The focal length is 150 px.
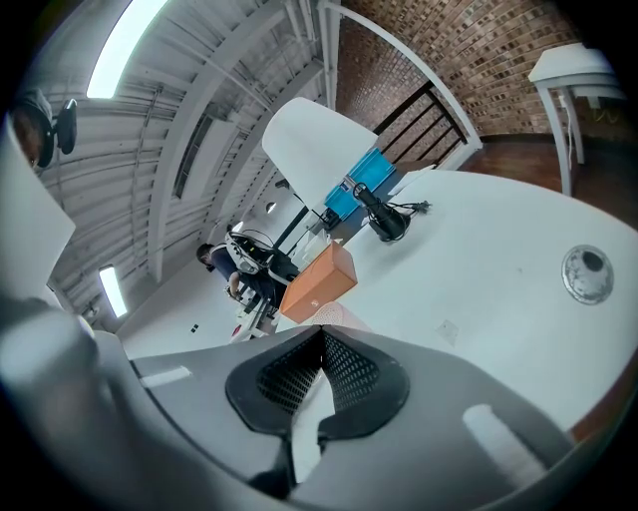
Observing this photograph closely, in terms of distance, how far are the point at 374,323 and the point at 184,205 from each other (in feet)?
12.20

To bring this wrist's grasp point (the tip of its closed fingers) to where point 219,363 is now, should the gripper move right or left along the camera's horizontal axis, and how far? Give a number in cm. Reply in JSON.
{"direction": "left", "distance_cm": 3.8}

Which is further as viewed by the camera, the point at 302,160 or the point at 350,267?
the point at 350,267

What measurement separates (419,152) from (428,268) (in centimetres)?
224.5

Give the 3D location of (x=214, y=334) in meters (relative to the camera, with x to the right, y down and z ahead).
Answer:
(-2.452, 1.968, 2.801)

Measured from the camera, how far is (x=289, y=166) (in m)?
0.26

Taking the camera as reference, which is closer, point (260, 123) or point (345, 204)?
point (345, 204)

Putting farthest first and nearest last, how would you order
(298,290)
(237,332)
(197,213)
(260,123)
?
(197,213) → (260,123) → (237,332) → (298,290)

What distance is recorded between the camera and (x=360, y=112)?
2.83 metres

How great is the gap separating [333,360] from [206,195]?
162.51 inches

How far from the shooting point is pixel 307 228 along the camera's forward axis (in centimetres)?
125.6

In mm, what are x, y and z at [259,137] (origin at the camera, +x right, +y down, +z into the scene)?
(-1366, -2541, 2785)

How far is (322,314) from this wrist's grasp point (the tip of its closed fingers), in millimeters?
115

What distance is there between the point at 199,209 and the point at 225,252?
2.97 m

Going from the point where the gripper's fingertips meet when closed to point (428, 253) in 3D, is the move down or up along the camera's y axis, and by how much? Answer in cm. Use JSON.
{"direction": "up", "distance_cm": 4.8}

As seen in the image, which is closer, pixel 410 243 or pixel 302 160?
pixel 302 160

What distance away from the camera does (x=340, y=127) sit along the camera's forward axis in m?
0.21

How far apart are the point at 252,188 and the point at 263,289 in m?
4.54

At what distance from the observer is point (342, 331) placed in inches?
3.57

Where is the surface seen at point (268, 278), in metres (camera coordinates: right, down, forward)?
(-0.455, 0.253, 1.270)

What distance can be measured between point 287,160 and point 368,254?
0.30 metres

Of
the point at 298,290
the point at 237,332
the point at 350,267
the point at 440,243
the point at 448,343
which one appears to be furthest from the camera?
the point at 237,332

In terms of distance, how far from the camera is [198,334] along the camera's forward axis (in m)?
2.57

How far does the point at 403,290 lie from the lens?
0.24 metres

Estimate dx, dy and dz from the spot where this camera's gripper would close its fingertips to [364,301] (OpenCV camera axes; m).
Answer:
(0.099, 0.055, 0.191)

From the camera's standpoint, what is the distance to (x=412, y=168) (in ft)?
1.69

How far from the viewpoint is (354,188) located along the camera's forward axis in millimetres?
333
